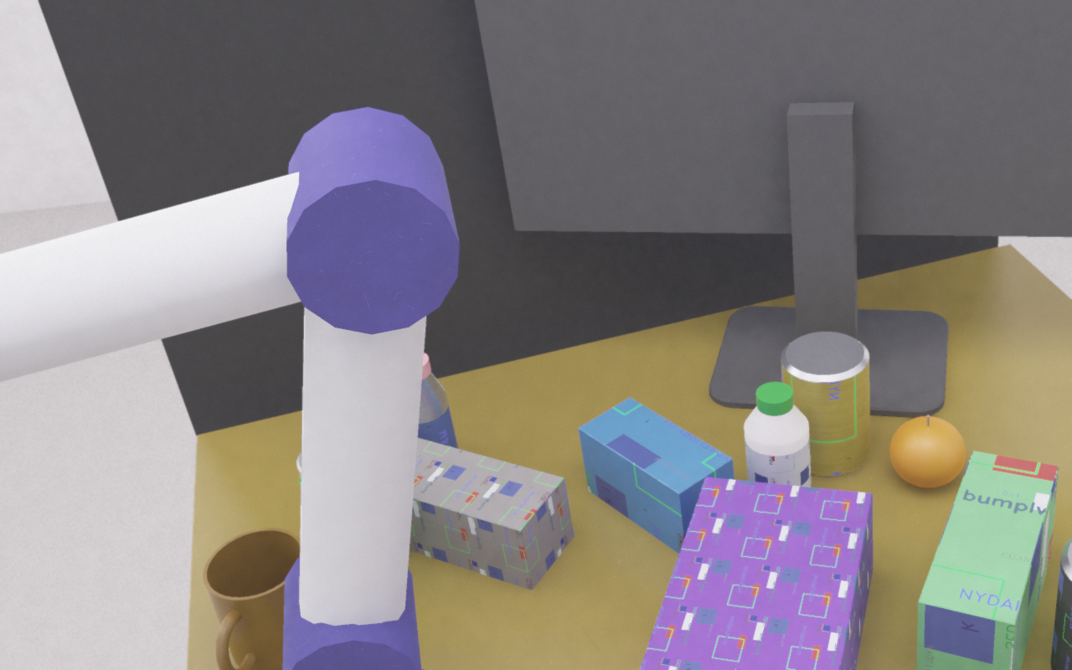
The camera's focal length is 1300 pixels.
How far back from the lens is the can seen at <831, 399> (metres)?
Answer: 1.091 meters.
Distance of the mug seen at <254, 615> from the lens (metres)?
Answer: 1.004 meters.
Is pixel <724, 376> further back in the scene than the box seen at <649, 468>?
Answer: Yes.
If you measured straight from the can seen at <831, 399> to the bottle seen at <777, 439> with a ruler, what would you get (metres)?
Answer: 0.064 meters.
